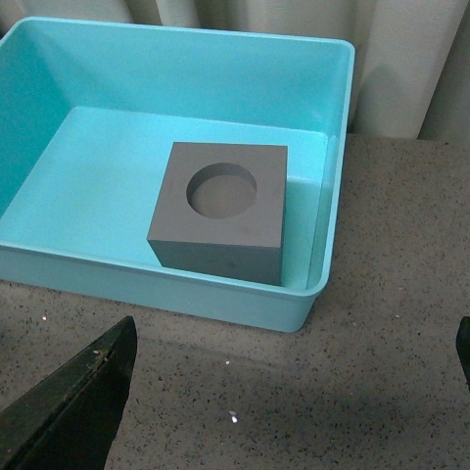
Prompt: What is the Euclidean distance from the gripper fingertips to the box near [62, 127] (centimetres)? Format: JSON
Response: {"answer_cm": 43.0}

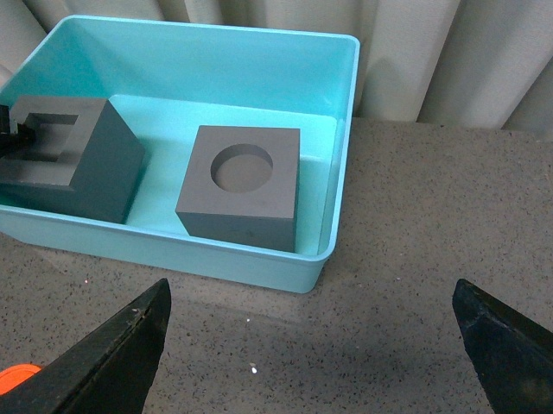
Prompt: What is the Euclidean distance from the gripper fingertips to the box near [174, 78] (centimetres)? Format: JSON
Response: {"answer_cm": 38.2}

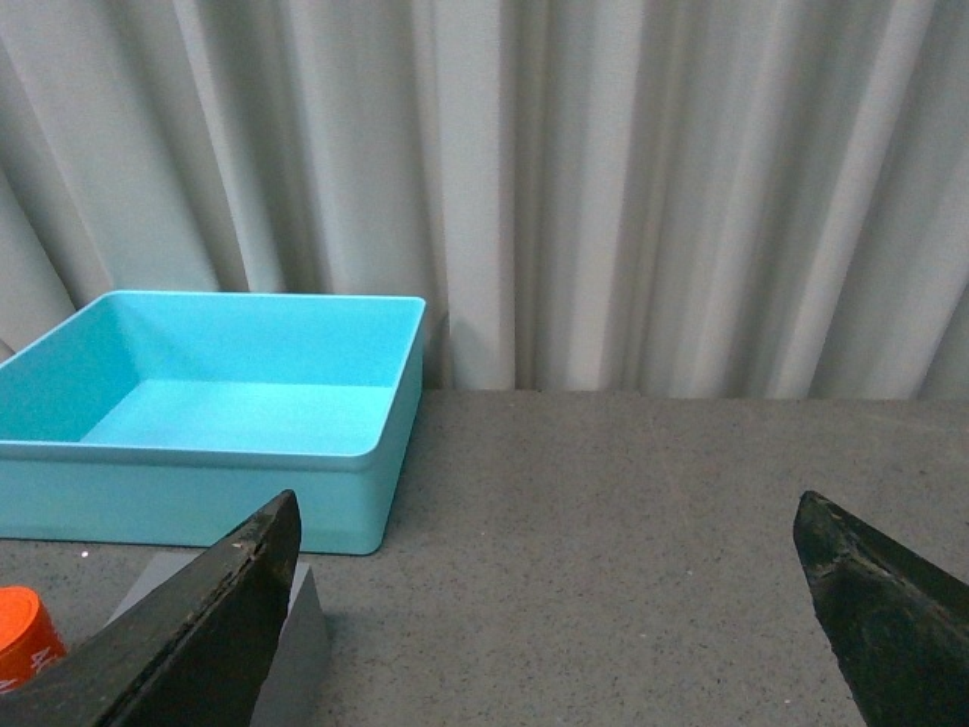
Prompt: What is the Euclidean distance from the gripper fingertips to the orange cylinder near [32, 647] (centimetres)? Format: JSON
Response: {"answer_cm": 32.6}

